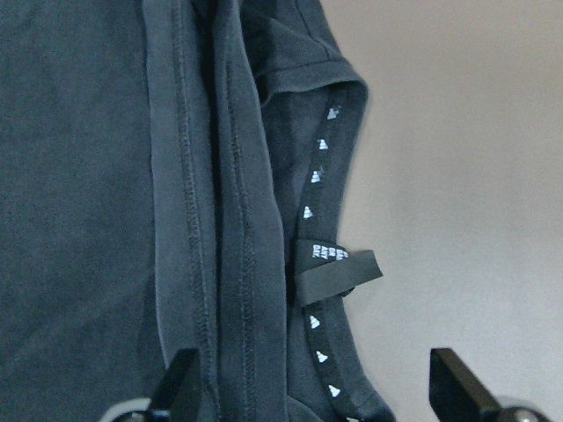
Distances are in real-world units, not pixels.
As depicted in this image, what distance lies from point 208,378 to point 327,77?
0.17 meters

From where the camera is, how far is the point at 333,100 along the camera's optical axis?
23.6 centimetres

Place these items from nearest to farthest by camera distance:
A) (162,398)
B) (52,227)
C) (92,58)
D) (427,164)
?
1. (162,398)
2. (52,227)
3. (92,58)
4. (427,164)

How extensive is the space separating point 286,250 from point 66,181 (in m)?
0.11

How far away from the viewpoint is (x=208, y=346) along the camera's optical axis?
7.23 inches

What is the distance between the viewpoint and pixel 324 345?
0.675 feet

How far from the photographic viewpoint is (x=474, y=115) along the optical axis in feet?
0.86

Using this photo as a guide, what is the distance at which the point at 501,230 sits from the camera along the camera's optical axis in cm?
24.6

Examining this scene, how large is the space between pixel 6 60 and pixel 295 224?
17.0cm

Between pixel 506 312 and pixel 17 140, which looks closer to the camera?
pixel 17 140

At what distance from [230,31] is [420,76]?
13.3cm

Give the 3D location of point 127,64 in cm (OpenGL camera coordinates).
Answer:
(-8.3, 7.8, -21.8)

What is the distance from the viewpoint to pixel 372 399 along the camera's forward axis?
204 millimetres

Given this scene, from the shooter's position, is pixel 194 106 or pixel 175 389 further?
pixel 194 106

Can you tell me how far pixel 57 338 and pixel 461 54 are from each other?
287 mm

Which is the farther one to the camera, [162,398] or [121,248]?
[121,248]

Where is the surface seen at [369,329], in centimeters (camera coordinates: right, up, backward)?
(4.6, -6.4, -21.6)

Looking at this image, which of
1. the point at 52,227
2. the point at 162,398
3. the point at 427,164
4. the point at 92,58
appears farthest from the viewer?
the point at 427,164

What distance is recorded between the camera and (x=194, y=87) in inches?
7.83

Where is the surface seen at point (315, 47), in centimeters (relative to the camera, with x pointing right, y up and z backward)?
(1.8, 9.2, -22.9)

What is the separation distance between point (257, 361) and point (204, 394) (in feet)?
0.09

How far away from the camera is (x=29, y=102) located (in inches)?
7.97

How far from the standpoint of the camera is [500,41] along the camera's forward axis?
28.3cm
